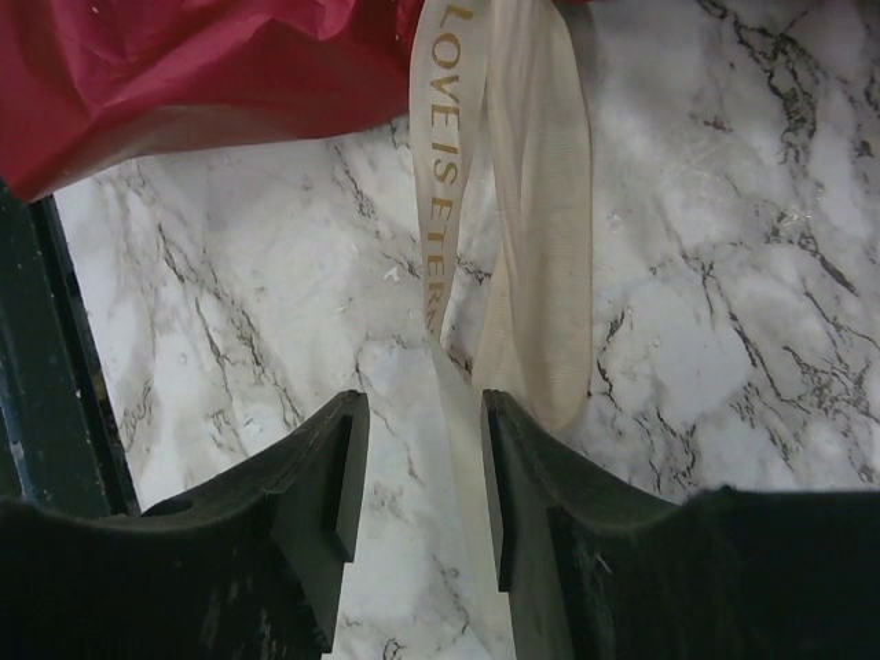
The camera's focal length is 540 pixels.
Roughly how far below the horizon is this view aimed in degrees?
approximately 65°
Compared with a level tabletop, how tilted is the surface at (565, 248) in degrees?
approximately 4°
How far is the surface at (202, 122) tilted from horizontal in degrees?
approximately 85°
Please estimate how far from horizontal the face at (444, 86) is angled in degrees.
approximately 51°
